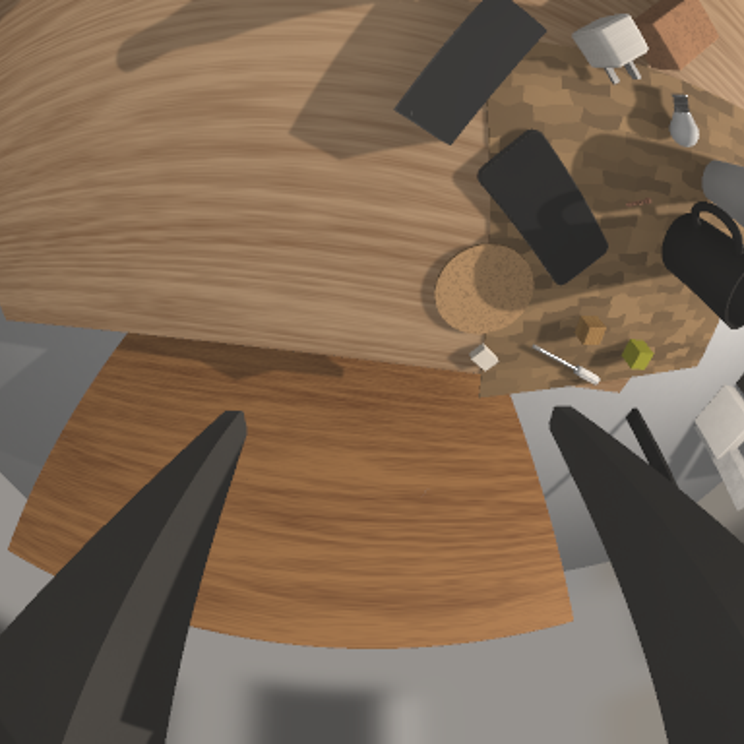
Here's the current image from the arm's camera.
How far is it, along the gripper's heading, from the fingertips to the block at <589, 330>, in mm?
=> ~213 mm
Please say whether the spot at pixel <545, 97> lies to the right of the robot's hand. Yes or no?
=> yes
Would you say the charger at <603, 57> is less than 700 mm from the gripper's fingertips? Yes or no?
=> yes
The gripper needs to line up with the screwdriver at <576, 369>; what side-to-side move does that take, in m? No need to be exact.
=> right 0.24 m
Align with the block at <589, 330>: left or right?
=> right
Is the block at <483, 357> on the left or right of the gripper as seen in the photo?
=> right
